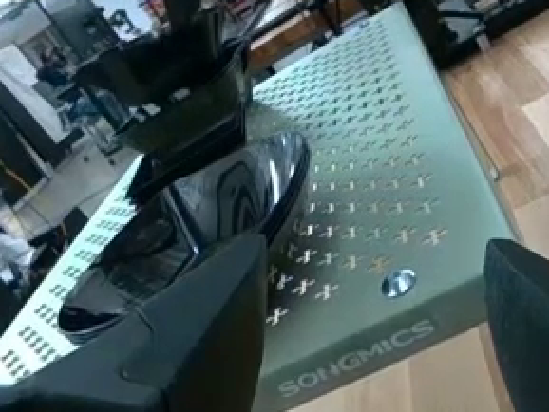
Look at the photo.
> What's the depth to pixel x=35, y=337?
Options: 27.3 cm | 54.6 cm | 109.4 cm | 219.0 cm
27.3 cm
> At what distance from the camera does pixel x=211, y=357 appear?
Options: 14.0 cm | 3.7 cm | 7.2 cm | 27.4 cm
7.2 cm
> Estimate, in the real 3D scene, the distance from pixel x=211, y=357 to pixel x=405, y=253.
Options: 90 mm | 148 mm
90 mm
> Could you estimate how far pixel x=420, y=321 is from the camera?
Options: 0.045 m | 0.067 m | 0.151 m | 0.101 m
0.151 m
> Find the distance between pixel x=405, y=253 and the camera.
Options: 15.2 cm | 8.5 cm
15.2 cm
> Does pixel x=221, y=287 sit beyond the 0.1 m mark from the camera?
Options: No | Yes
No
